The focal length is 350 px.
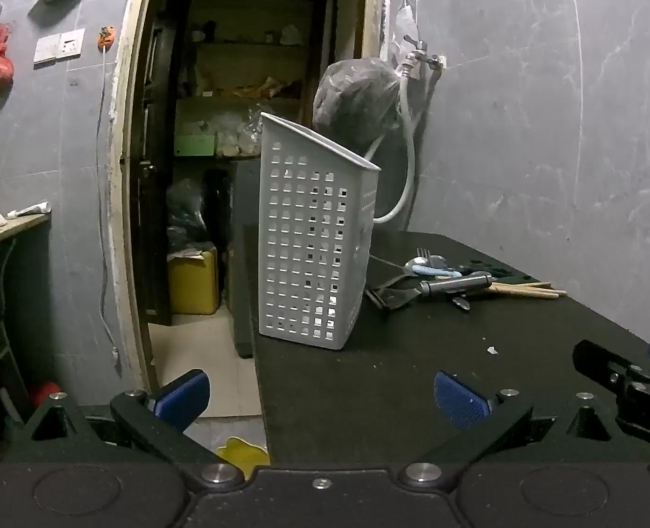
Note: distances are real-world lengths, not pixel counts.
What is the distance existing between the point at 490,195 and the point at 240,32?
6.733 feet

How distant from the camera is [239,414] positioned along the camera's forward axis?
1197mm

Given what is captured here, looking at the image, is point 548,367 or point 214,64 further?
point 214,64

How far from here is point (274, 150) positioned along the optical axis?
0.783ft

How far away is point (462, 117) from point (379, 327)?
67.4 centimetres

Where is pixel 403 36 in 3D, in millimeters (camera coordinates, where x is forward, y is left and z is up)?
(812, -220, 648)

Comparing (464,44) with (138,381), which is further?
(138,381)

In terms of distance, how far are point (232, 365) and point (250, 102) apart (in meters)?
1.599

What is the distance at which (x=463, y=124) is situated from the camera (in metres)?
0.753

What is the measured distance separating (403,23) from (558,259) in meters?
0.797

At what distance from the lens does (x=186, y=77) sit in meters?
1.855

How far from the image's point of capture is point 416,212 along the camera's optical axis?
3.252ft

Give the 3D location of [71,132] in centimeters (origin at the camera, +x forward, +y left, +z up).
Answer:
(74.9, 72.3, 39.6)

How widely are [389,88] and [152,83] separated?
128.4cm

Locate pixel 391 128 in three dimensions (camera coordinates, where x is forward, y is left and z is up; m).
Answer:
(0.878, -0.178, 0.367)

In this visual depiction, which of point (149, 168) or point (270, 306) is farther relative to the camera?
point (149, 168)

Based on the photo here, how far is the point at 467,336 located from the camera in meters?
0.318

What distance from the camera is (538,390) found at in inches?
9.01

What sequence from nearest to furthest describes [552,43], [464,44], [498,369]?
[498,369] < [552,43] < [464,44]

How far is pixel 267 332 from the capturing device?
0.934 ft

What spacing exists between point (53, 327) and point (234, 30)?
203.2cm

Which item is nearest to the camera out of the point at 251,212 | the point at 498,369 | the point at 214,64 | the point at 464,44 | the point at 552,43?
the point at 498,369

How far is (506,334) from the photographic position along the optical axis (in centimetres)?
32.3
